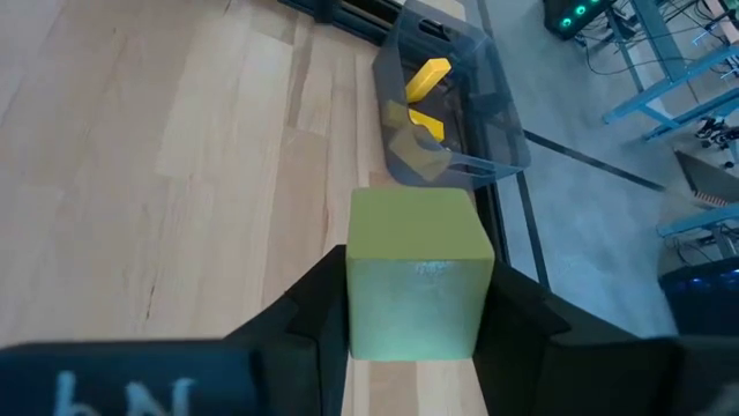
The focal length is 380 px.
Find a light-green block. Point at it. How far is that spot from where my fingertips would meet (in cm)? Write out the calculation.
Where the fingertips would meet: at (407, 271), depth ~ 10.9 cm
Light-green block: at (416, 266), depth ~ 7.9 cm
Forward = object depth - fingertip depth = 7.9 - 10.9 = -3.0 cm
Right of the fingertips ~ -0.1 cm
Down from the fingertips ~ -0.6 cm
Distance = sqrt(forward**2 + right**2 + down**2) = sqrt((-3.0)**2 + (-0.1)**2 + (-0.6)**2) = 3.1 cm
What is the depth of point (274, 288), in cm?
29.5
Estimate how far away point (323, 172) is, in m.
0.364
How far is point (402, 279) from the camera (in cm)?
8.0
